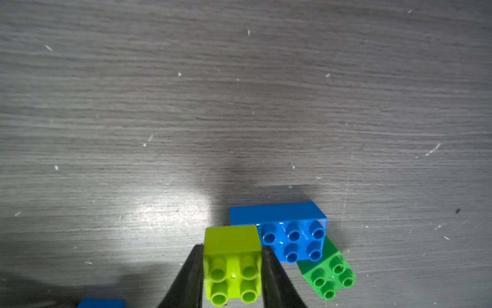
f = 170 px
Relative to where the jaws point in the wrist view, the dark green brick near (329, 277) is 43 mm down.
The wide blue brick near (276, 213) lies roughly 35 mm from the fingertips.
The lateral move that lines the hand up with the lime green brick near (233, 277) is 3 mm left.
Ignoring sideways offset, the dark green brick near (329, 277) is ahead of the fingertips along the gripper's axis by 14 mm.
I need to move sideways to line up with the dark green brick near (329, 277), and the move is 67 mm right.
